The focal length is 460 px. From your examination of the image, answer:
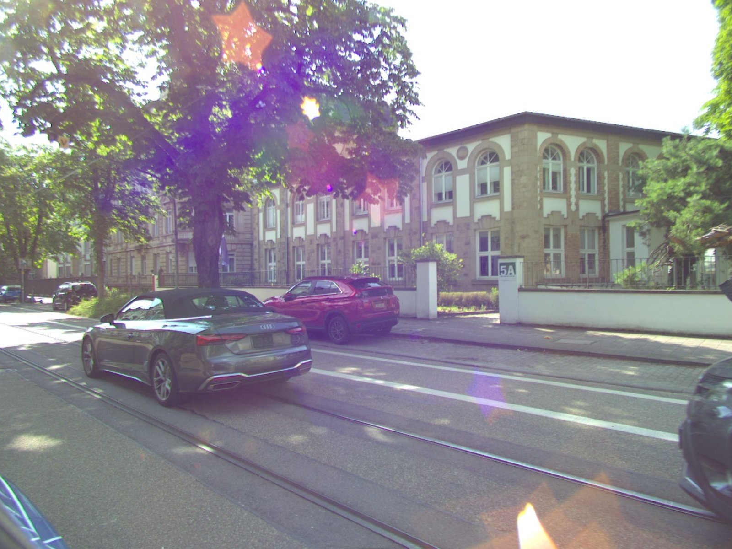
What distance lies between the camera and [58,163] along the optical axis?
23.9 m

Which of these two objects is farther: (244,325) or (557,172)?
(557,172)

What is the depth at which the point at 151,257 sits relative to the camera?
1770 inches

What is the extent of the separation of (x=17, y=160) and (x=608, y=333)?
43.0 m

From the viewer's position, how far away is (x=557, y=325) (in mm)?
12088

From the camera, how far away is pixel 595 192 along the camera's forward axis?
20.5 metres

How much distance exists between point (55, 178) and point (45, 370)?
68.7 ft

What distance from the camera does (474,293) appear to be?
20.6m

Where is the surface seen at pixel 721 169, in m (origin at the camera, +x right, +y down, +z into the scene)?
(10.99, -3.14, 13.81)

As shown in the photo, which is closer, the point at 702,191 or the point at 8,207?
the point at 702,191

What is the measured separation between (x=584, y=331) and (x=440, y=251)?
585 cm

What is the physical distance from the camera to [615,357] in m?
8.37

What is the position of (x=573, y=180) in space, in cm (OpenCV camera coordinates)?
(911, -402, 1982)

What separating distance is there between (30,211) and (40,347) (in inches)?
1200

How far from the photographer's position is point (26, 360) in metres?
9.35

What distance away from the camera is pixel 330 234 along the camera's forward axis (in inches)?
1078

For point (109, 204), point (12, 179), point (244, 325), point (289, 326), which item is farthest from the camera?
point (12, 179)

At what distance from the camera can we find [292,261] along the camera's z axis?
29.9 m

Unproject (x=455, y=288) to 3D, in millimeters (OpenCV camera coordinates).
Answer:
(4199, 664, 21284)

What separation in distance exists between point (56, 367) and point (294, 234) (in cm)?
2161

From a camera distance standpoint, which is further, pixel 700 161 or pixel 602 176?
pixel 602 176

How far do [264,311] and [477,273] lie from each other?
1615cm

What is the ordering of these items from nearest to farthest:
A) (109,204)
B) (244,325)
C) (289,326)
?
(244,325) → (289,326) → (109,204)
